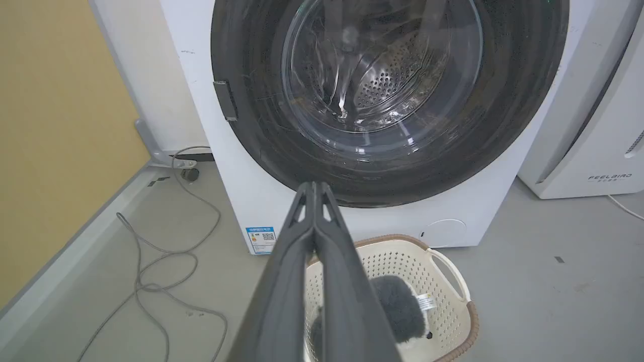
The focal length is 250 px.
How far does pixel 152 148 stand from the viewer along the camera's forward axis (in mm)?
1006

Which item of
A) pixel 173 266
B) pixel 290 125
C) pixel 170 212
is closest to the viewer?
pixel 290 125

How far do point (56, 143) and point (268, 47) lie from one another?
29.51 inches

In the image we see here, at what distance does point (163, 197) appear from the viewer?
957 mm

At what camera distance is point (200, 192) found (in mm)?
961

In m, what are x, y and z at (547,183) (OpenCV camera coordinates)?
(0.711, 0.023, 0.723)

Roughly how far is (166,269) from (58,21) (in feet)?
2.540

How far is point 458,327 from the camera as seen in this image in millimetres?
405

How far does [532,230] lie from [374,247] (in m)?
0.526

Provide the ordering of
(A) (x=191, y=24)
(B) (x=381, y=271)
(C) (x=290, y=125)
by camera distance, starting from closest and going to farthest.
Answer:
(A) (x=191, y=24), (C) (x=290, y=125), (B) (x=381, y=271)

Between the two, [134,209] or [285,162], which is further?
[134,209]

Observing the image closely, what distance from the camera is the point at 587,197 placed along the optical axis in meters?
0.755

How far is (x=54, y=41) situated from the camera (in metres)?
0.635

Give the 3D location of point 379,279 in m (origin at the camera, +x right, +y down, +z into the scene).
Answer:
(0.122, 0.207, 0.483)

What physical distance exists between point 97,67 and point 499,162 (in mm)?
1172

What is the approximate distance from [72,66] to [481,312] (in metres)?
1.286

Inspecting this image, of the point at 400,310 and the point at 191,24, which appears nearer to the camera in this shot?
the point at 191,24

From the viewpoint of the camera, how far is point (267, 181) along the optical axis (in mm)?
503

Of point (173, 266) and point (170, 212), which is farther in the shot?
point (170, 212)

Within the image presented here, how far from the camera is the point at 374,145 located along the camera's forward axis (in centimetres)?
48.1

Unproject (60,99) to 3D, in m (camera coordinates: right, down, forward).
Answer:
(-0.745, -0.224, 0.668)

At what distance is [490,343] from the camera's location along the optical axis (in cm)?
47.8

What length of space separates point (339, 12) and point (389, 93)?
162 mm
